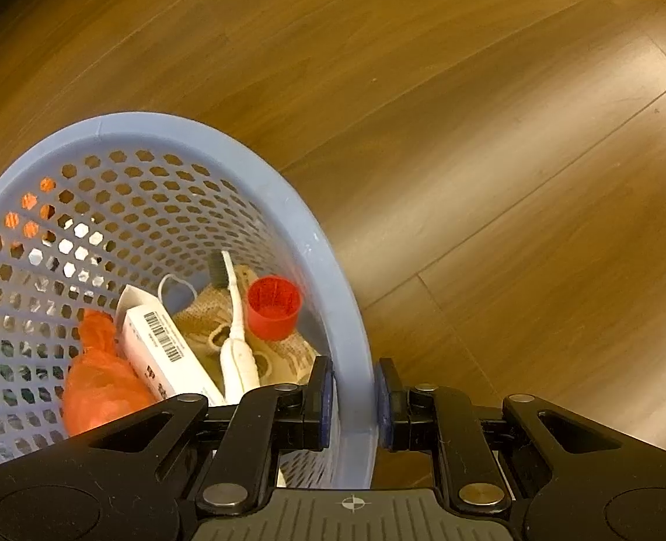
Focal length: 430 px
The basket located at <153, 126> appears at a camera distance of 6 in.
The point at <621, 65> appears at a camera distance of 14 in.
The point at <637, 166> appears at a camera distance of 13 in.
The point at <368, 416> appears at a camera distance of 5 in.
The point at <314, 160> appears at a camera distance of 15 in.
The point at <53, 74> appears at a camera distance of 17 in.
